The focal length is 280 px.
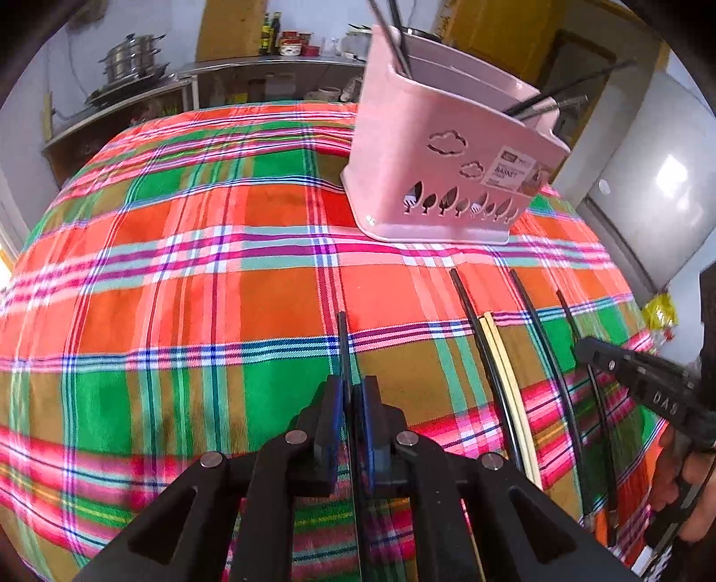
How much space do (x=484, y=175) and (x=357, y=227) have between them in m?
0.098

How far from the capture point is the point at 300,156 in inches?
8.37

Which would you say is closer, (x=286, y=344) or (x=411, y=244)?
(x=286, y=344)

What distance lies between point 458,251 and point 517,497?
17.4 centimetres

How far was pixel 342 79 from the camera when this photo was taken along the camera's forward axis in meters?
1.103

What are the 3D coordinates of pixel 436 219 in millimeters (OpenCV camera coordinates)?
(59, -68, 185)

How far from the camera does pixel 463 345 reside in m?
0.152

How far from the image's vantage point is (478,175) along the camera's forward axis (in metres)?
0.153

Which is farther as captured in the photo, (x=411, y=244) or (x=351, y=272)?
(x=411, y=244)

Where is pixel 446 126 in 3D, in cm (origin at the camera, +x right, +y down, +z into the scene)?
(5.0, -10.1, 11.8)

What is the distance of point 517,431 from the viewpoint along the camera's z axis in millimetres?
124

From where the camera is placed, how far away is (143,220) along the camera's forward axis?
154 millimetres

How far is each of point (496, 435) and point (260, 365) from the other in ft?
0.423

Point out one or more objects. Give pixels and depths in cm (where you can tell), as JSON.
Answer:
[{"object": "grey fridge", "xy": [662, 178]}, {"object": "black chopstick", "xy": [343, 340], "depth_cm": 13.8}, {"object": "pink utensil basket", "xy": [447, 156], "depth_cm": 13.7}, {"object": "plaid tablecloth", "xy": [178, 291], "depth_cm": 13.2}, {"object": "pale chopstick", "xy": [503, 358], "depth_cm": 14.7}]

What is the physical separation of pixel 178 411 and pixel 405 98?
0.620 ft

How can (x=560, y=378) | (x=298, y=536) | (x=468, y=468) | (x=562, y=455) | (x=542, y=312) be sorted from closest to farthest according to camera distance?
(x=468, y=468), (x=298, y=536), (x=562, y=455), (x=560, y=378), (x=542, y=312)

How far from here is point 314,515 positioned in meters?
0.094

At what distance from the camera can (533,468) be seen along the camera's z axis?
0.370 feet
